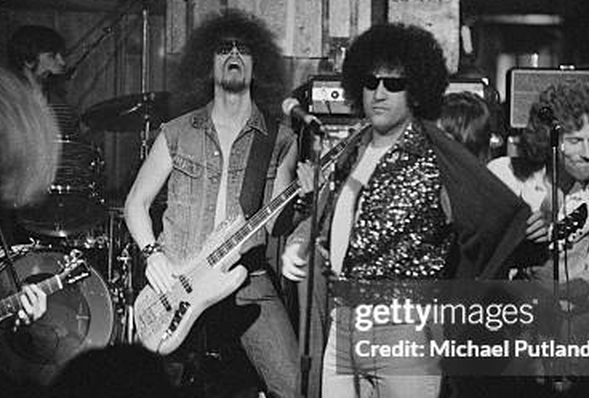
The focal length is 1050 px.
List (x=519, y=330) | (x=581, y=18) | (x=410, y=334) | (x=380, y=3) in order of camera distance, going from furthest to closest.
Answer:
(x=581, y=18) > (x=380, y=3) > (x=519, y=330) > (x=410, y=334)

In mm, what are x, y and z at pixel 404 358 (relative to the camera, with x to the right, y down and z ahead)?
(385, 563, 3714)

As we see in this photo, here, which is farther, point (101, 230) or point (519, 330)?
point (101, 230)

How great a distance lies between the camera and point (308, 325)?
3.76m

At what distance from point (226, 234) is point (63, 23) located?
12.5 feet

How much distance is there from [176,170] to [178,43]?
5.49 ft

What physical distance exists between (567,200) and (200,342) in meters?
1.90

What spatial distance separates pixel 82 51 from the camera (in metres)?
7.96

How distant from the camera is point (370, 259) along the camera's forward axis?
380cm

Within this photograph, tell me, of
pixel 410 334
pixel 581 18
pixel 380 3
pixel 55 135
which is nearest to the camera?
pixel 410 334

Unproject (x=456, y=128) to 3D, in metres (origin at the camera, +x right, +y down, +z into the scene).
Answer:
(0.80, -0.35, 5.24)

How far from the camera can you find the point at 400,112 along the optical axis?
13.2 ft

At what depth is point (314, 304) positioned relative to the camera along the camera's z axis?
13.8ft

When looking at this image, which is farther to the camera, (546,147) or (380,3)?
(380,3)

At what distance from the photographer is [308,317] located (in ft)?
12.4

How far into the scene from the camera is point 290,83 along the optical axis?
6382mm

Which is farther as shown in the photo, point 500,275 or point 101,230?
point 101,230

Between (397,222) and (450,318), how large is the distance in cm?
52

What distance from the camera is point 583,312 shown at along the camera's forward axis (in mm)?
4950

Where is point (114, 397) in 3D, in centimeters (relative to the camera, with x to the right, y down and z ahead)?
(-85, 94, 493)

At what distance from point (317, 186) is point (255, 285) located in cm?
117

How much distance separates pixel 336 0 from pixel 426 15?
56 cm

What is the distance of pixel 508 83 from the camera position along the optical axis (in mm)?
6131
